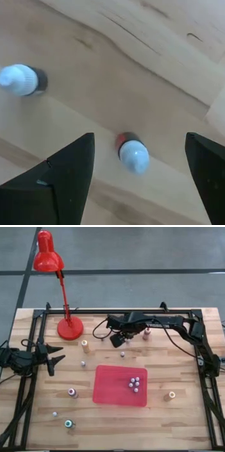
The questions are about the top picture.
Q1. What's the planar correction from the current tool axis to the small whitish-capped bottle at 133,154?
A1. 6mm to the left, then 12mm down

